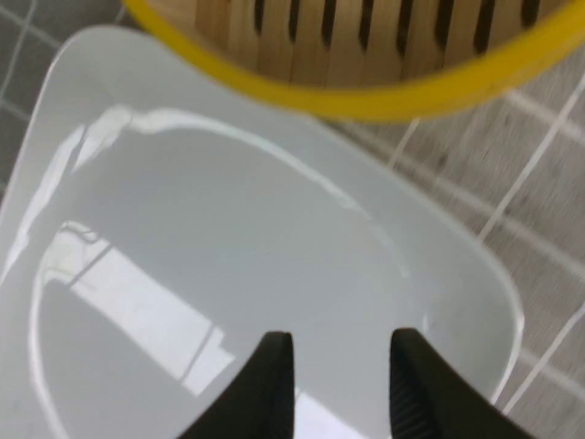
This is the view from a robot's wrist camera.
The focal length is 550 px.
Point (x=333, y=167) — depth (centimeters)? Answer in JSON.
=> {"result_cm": 23.8}
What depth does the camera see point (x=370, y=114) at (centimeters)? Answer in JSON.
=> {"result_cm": 17.9}
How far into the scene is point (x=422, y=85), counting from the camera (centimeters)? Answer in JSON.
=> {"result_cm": 17.0}
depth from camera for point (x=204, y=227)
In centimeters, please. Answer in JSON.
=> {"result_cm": 26.3}
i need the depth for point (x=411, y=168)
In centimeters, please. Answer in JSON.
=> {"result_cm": 23.4}
